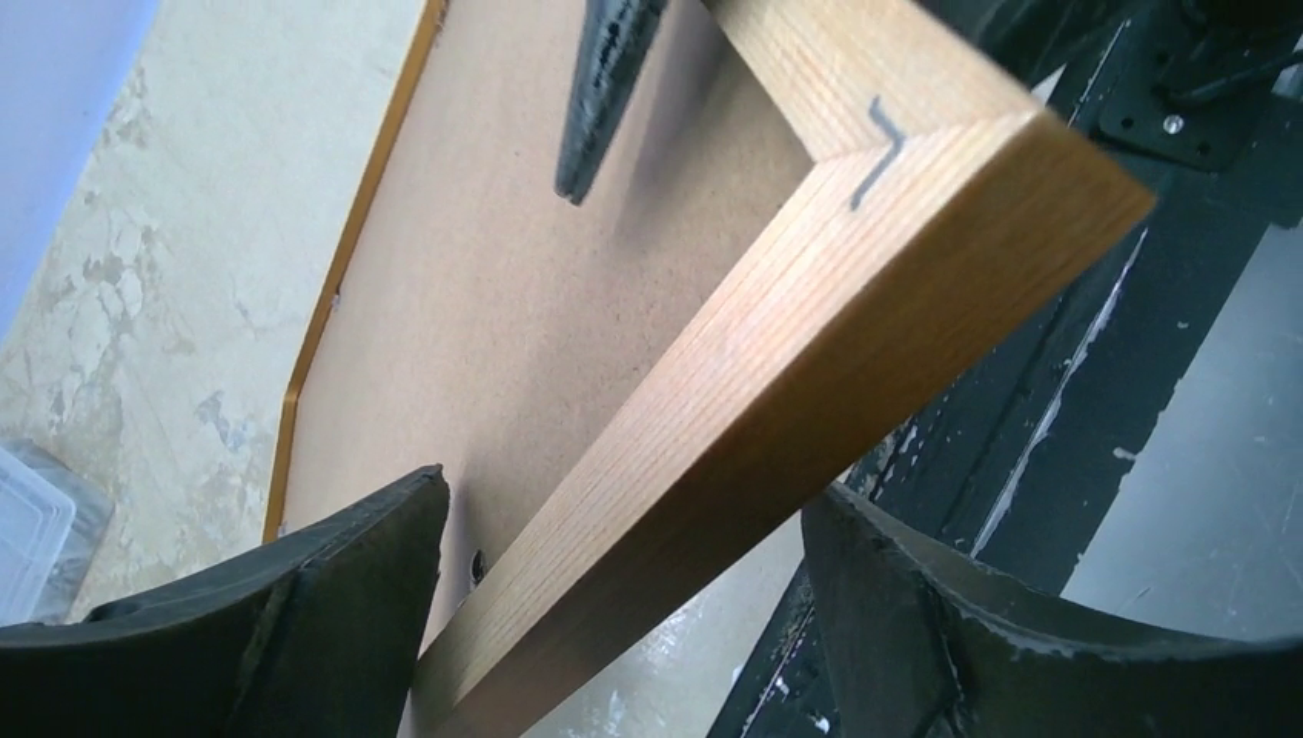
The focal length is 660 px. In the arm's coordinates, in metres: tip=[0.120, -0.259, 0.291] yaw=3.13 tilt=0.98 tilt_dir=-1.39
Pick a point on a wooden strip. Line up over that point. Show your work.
Wooden strip: at (942, 222)
Going straight down, the gripper lands at: (626, 483)
Error right in the image ≈ 0.055 m
Error up in the image ≈ 0.025 m
Image right, in the arm's axes = (cos(yaw), sin(yaw)) = (cos(3.13), sin(3.13)) = (-1.000, 0.012)
Image up, in the arm's axes = (-sin(yaw), cos(yaw)) = (-0.012, -1.000)
Move = error right · image right + error up · image up = 0.055 · (-1.000, 0.012) + 0.025 · (-0.012, -1.000) = (-0.055, -0.024) m
Goal = tip + move = (0.120, -0.259) + (-0.055, -0.024) = (0.065, -0.283) m
Distance to move = √((-0.055)² + (-0.024)²) = 0.060 m
Already lined up (within 0.02 m)? 0.060 ≥ 0.02, so no
